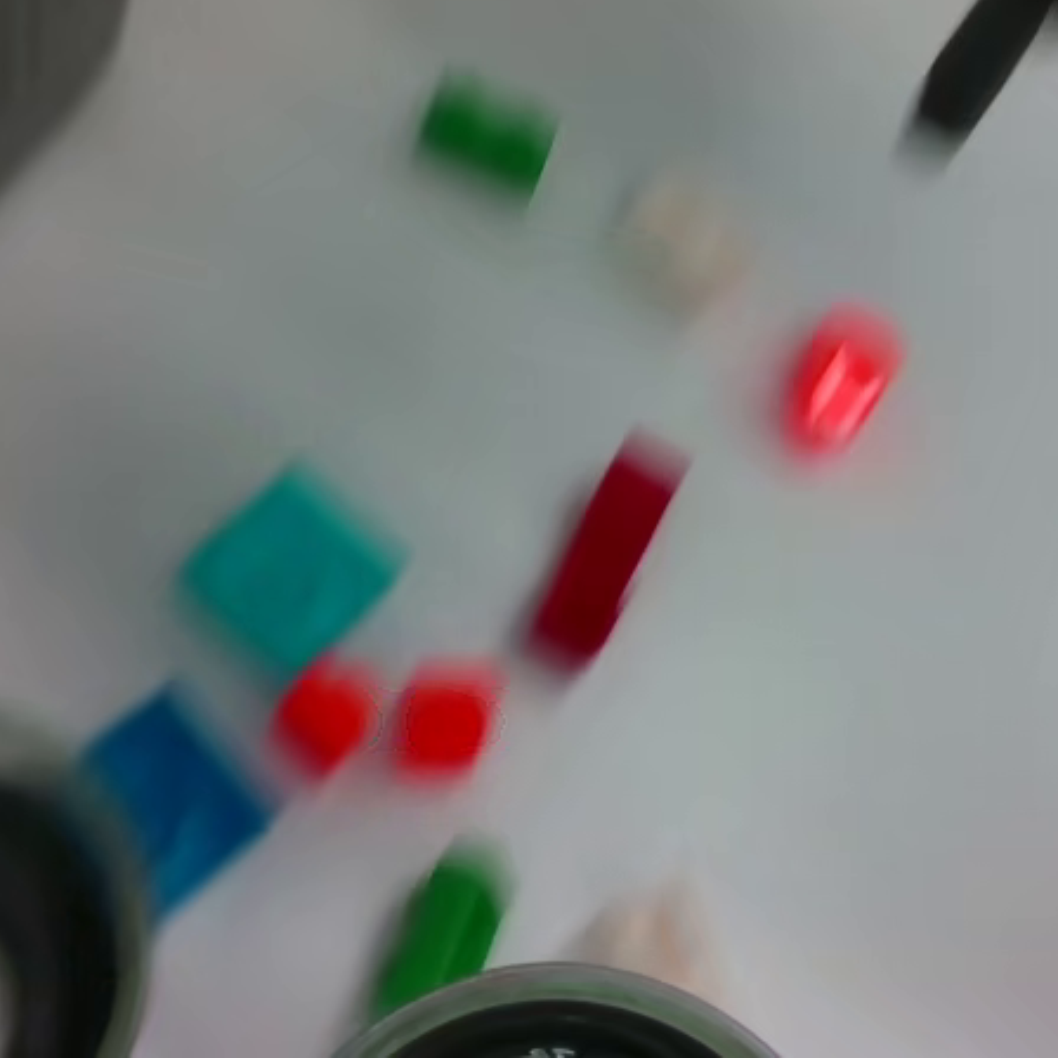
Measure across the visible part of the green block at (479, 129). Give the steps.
Physical size ≈ 3.2 cm
Opposite edges: (428, 107), (547, 158)
Size in pixels = sqrt((547 - 428)^2 + (158 - 107)^2) = 129 px
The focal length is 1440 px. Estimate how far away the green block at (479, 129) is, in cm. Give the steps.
Distance = focal length * physical size / size in pixels = 1440 * 3.2 / 129 = 35.7 cm
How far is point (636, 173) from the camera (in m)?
0.38
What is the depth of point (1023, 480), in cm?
36.5
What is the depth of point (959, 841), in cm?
30.8
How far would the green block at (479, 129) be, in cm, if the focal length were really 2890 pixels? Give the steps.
Distance = focal length * physical size / size in pixels = 2890 * 3.2 / 129 = 71.7 cm
